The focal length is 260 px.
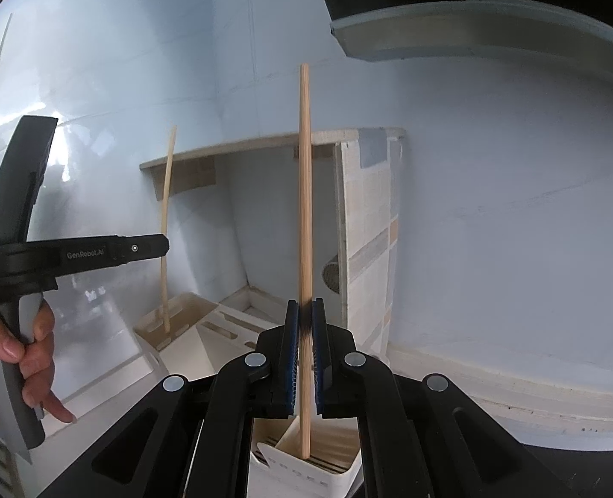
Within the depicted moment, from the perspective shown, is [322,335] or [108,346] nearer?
[322,335]

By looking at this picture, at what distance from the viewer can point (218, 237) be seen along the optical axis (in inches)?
16.92

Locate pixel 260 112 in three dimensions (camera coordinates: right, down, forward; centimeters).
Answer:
(-6.3, -18.4, 31.7)

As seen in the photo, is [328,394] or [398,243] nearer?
[328,394]

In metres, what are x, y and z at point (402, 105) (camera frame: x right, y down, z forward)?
(0.090, -0.136, 0.210)

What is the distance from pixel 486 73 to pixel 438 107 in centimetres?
6.0

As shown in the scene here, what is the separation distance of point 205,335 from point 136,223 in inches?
8.50

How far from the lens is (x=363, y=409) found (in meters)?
0.058

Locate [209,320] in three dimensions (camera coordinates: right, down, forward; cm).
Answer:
(-8.4, 6.1, 20.9)

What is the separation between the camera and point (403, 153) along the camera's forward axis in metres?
0.230

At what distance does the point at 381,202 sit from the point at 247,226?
0.282 meters

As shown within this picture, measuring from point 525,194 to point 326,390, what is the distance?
0.759 ft

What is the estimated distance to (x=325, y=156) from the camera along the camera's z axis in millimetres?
281

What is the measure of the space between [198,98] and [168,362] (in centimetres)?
36.5

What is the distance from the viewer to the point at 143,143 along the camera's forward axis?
28.8cm

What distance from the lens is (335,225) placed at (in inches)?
12.38

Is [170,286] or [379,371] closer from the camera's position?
[379,371]

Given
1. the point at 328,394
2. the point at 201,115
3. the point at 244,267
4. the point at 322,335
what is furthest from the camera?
the point at 244,267

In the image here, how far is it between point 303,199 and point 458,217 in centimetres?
17.9

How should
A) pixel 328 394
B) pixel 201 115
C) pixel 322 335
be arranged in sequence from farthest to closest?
pixel 201 115, pixel 322 335, pixel 328 394

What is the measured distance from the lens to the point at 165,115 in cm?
30.1

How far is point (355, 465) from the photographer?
5.11 inches

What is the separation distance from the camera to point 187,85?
1.021 ft
